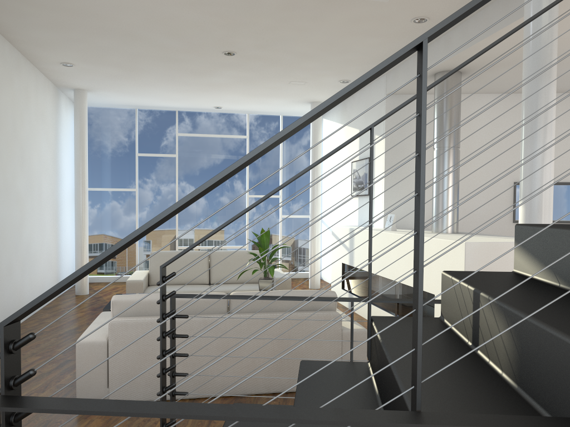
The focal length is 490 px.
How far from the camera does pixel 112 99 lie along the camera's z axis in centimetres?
627

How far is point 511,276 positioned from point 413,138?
3592mm

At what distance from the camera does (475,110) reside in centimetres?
493

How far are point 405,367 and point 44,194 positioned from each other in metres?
4.90

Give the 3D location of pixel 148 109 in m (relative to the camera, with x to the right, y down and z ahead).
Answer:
(-1.90, -1.63, 6.86)

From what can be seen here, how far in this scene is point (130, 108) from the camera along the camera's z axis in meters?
6.79

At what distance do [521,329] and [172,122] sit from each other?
21.4 feet

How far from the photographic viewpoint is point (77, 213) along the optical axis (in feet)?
18.9

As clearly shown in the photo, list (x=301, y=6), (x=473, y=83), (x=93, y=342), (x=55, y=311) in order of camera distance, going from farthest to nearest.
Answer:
(x=55, y=311) → (x=473, y=83) → (x=301, y=6) → (x=93, y=342)

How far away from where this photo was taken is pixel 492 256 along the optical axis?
3.08 metres

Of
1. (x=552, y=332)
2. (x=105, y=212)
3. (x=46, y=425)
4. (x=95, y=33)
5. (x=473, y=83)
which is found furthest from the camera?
(x=105, y=212)

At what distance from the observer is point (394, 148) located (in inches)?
197

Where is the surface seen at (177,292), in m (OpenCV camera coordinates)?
(-1.04, 0.64, 4.77)

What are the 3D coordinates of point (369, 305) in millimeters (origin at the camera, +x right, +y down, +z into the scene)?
(292, 272, 1697)

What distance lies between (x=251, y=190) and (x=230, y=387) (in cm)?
473

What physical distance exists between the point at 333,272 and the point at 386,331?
4.14m

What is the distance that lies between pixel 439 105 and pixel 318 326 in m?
2.36

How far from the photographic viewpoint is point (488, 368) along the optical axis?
46.5 inches

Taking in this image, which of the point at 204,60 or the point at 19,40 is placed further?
the point at 204,60

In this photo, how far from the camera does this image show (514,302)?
114cm

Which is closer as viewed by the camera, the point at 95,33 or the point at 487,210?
the point at 95,33

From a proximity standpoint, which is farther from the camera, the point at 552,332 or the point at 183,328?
the point at 183,328

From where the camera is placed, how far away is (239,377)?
273 centimetres
